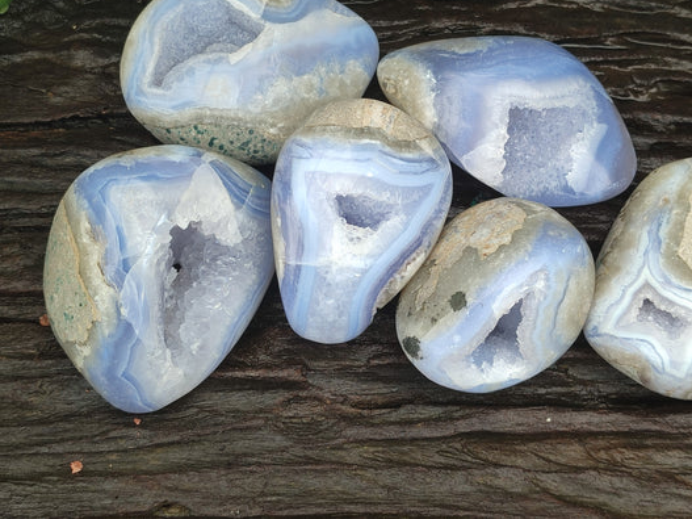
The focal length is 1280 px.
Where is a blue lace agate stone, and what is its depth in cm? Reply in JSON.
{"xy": [156, 270], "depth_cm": 34.6}
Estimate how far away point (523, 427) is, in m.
0.362
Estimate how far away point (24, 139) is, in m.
0.385
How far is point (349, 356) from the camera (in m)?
0.369
